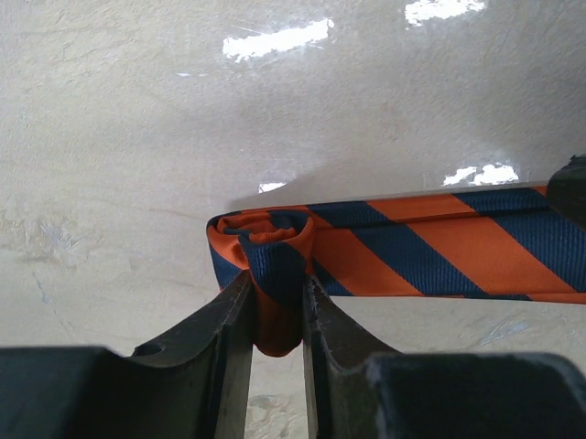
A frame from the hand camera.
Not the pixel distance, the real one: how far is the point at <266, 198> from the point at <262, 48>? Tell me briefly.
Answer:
About 6.4 cm, straight-line.
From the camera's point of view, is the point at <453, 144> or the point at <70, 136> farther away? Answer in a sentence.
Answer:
The point at <70, 136> is the more distant one.
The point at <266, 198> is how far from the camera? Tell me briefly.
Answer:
Estimated at 16.8 cm.
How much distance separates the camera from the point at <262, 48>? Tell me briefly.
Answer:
Roughly 14.3 cm from the viewpoint.
